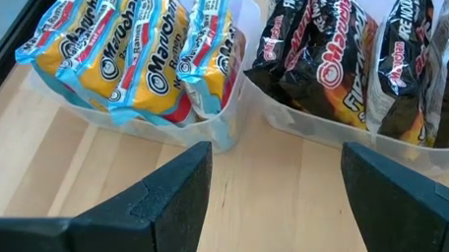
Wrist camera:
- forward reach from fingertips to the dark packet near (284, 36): 0.143 m
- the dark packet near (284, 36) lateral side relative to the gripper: right
